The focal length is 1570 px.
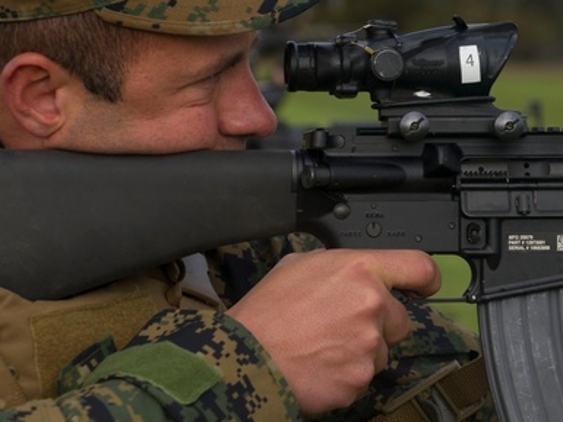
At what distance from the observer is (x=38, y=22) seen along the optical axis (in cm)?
300

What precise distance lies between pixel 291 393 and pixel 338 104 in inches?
772

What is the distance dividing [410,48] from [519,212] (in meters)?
0.42

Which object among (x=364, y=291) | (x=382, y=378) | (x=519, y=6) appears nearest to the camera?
(x=364, y=291)

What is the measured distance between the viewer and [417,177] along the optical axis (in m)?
3.22

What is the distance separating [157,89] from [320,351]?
62 centimetres

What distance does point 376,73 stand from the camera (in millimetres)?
3181

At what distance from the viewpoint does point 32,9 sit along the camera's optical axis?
2972mm

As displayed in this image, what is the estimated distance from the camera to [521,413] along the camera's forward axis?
10.4ft

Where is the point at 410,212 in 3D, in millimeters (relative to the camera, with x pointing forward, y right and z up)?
(3235, 267, -3)

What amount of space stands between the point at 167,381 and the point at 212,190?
1.77ft

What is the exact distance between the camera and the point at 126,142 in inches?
120

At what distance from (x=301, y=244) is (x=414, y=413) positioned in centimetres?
63

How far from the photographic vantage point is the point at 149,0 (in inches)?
117

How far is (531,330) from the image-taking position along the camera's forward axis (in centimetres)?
327

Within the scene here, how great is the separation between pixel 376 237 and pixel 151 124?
20.8 inches

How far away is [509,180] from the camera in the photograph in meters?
3.26

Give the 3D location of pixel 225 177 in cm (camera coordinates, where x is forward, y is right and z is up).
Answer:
(310, -11, 7)

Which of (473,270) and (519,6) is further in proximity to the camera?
(519,6)

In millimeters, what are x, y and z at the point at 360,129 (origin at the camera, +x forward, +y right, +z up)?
(3229, 163, 169)

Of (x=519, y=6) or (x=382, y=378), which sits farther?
(x=519, y=6)

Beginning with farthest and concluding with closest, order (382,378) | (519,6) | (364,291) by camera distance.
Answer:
(519,6)
(382,378)
(364,291)
